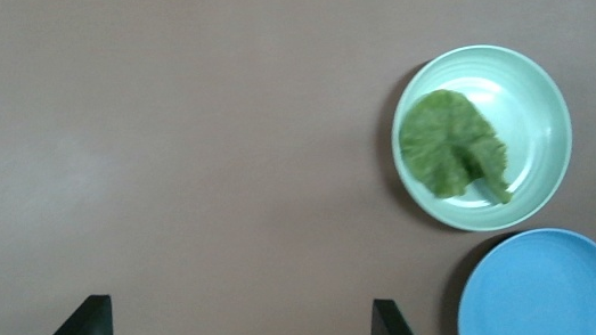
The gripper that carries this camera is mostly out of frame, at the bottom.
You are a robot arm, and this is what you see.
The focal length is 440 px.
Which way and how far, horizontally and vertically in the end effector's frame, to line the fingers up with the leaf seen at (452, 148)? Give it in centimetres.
20.7 cm to the right, 3.9 cm up
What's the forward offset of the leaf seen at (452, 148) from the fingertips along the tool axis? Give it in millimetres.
about 317 mm
